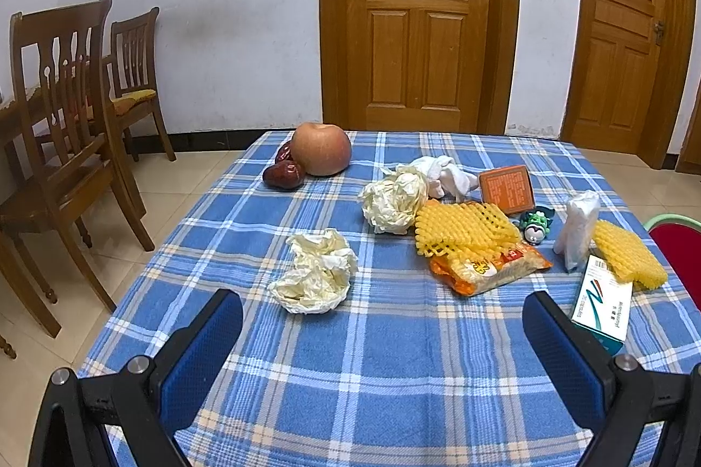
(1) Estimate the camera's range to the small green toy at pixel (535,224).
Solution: 12.1 in
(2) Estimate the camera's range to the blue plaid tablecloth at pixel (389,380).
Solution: 7.5 in
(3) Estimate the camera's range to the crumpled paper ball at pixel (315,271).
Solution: 9.0 in
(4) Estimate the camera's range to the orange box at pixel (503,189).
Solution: 12.1 in
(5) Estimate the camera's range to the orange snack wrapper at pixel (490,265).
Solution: 10.0 in
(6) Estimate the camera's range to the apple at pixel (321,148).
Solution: 15.2 in
